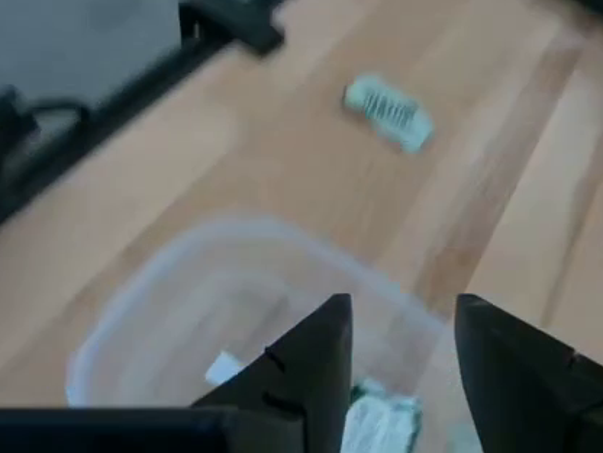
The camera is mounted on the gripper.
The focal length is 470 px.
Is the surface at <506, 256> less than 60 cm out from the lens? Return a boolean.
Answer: true
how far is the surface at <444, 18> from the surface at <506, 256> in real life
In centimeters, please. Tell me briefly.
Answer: Around 18.3 cm.
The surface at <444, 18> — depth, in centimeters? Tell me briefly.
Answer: Maybe 32.2 cm.
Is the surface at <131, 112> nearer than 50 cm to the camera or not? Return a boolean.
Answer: true
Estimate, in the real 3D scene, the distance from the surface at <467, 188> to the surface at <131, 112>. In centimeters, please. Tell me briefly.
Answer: Somewhere around 18.0 cm.
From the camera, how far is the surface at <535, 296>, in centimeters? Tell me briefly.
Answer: That's 22.9 cm.
